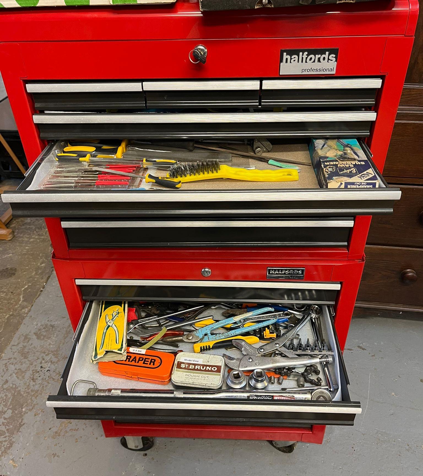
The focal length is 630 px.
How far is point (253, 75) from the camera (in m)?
1.040
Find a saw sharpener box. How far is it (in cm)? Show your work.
Pixel: (341, 164)
Edge pixels: (309, 147), (379, 183)
Apparent size = √((379 - 309)² + (183 - 147)²) = 79 px
Physical size ≈ 13.1 cm
Distance from the camera = focal length · physical size / apparent size = 630 · 13.1 / 79 = 104.5 cm
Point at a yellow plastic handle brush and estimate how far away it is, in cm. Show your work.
Pixel: (227, 173)
Edge pixels: (169, 170), (298, 175)
Apparent size = √((298 - 169)² + (175 - 170)²) = 129 px
Physical size ≈ 22.4 cm
Distance from the camera = focal length · physical size / apparent size = 630 · 22.4 / 129 = 109.4 cm
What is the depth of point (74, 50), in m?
1.031
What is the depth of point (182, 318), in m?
1.338
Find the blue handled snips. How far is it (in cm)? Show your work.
Pixel: (232, 332)
Edge pixels: (183, 340), (281, 313)
Apparent size = √((281 - 183)² + (340 - 313)²) = 102 px
Physical size ≈ 20.6 cm
Distance from the camera = focal length · physical size / apparent size = 630 · 20.6 / 102 = 127.2 cm
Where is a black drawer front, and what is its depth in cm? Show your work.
Pixel: (203, 211)
Edge pixels: (15, 209), (391, 206)
Apparent size = √((391 - 15)² + (209 - 206)²) = 376 px
Physical size ≈ 61.6 cm
Distance from the camera = focal length · physical size / apparent size = 630 · 61.6 / 376 = 103.2 cm
